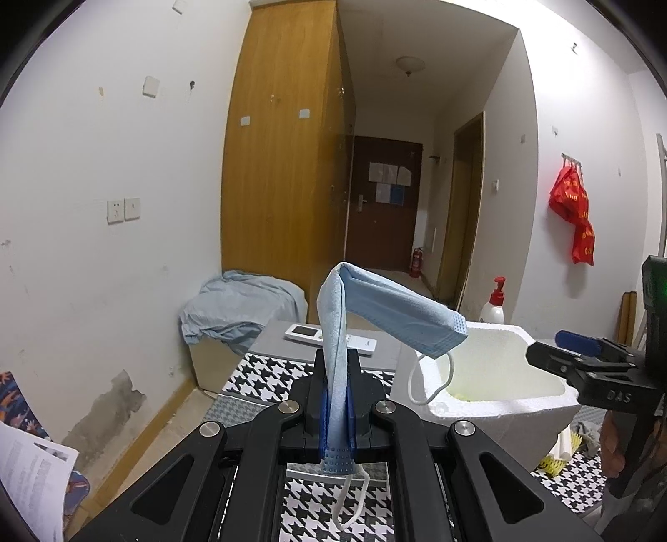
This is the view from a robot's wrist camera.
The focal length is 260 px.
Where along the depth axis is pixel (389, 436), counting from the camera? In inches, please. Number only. 2.7
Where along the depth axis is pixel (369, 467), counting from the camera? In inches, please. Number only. 10.3
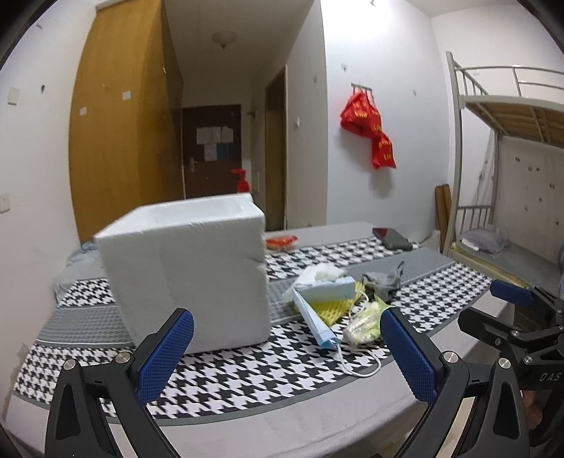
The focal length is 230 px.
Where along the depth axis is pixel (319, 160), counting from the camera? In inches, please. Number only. 63.0
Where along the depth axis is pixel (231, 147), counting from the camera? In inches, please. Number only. 146.1
